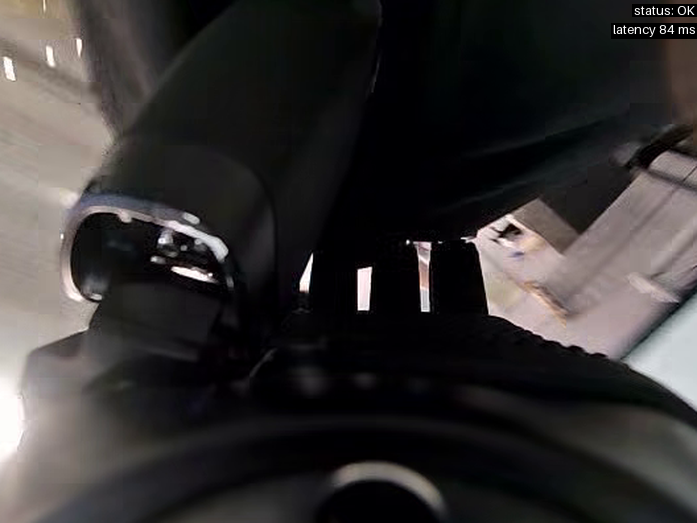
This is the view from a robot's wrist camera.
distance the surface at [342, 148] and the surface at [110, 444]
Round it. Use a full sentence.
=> distance from the surface at [342, 148] to the surface at [110, 444] is roughly 6 centimeters
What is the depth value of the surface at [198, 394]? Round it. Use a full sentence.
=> The camera's distance to the surface at [198, 394] comes out to 6 centimeters.
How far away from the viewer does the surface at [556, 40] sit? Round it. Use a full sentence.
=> The camera is separated from the surface at [556, 40] by 8 centimeters.
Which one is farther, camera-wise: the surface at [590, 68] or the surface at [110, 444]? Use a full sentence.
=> Given the surface at [590, 68] and the surface at [110, 444], the farther one from the lens is the surface at [590, 68].
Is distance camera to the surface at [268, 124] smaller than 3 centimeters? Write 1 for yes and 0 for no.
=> 0
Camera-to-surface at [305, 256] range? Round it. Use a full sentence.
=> The camera is separated from the surface at [305, 256] by 7 centimeters.
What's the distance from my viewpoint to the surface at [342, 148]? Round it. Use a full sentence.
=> The surface at [342, 148] has a depth from the camera of 7 centimeters.
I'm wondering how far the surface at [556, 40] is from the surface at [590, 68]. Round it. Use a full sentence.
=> The straight-line distance between the surface at [590, 68] and the surface at [556, 40] is 1 centimeter.
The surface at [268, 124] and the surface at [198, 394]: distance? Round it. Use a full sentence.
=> The segment joining the surface at [268, 124] and the surface at [198, 394] has a length of 4 centimeters.
